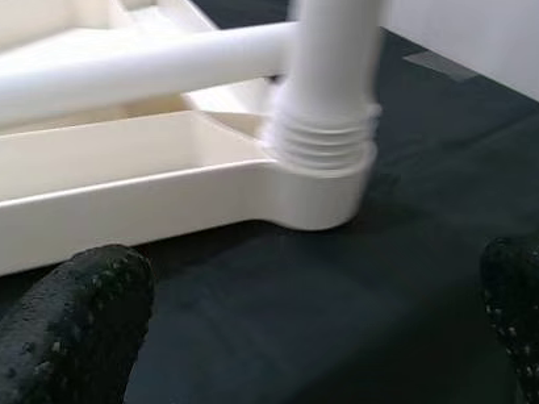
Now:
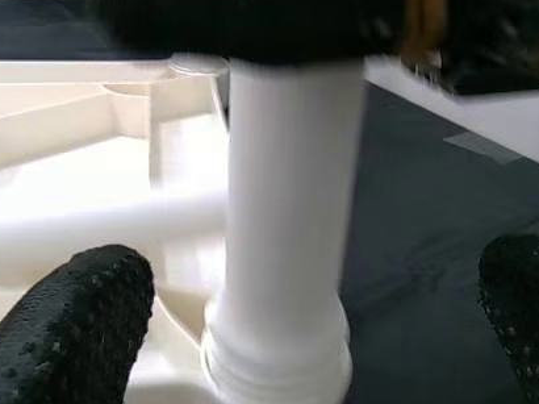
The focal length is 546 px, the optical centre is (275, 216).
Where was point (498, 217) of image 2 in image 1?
[457, 133]
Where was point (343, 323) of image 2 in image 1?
moved
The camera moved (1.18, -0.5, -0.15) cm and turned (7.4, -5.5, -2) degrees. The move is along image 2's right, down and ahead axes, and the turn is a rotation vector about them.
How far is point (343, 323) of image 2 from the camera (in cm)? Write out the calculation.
Match in image 1: it moved, so can't triangulate
Depth by eye ≈ 19.6 cm
